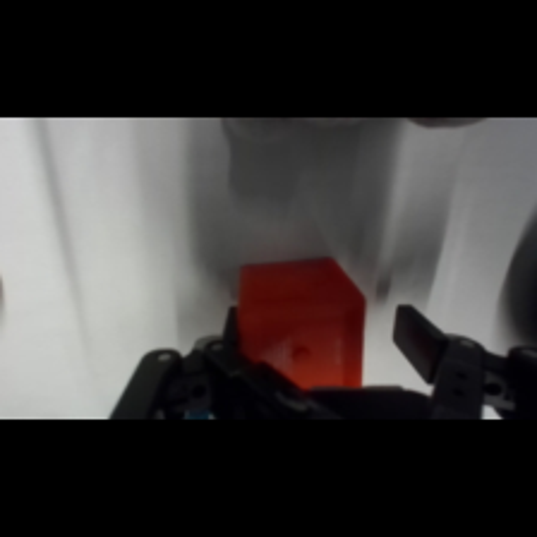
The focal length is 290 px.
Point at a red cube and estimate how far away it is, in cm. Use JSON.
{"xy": [300, 324], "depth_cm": 11.8}
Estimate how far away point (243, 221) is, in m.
0.156
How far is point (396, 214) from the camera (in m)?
0.157
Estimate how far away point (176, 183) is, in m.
0.148
